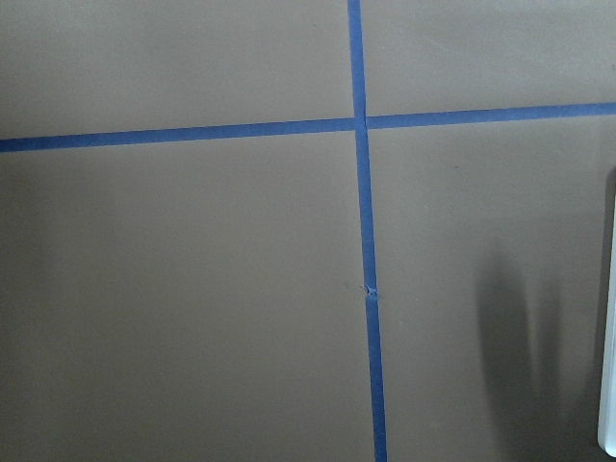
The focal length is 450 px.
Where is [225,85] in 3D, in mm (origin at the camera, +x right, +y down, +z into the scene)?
(-65, -116, 350)

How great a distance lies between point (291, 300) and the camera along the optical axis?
35.7cm

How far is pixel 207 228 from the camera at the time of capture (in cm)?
35.3

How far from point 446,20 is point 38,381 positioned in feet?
1.414

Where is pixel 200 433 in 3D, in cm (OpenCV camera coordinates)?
(-8.6, 16.1, 35.9)

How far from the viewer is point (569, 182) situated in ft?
1.171

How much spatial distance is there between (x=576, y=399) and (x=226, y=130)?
1.168ft

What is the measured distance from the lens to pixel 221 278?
0.355 m

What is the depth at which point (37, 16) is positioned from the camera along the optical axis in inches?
13.57

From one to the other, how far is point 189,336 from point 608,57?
0.401 meters

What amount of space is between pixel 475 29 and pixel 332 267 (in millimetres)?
218

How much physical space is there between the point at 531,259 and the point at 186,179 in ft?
0.925

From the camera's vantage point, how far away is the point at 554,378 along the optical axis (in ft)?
1.189

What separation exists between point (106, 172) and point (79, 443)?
0.217 meters

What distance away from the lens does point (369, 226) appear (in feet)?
1.167

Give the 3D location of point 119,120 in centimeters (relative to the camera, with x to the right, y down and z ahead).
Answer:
(-14.7, -8.8, 34.9)

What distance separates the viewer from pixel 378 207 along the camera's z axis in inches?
13.99

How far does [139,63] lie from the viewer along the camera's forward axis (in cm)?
34.8
